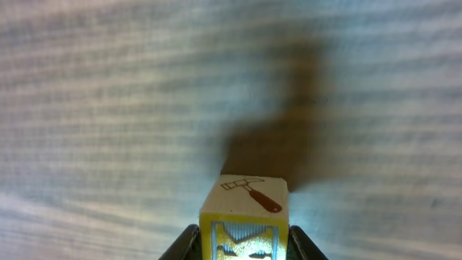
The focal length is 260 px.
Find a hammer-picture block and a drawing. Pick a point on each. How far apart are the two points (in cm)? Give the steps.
Hammer-picture block: at (244, 214), depth ≈ 8.6 cm
Drawing: at (270, 205), depth ≈ 9.1 cm
Difference in the image plane ≈ 0.9 cm
Depth difference = 9.1 − 8.6 = 0.5 cm
Distance = √(difference in the image plane² + depth difference²) = √(0.9² + 0.5²) = 1.0 cm
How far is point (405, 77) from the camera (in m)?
0.09
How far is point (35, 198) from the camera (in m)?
0.14
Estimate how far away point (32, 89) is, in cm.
11.6
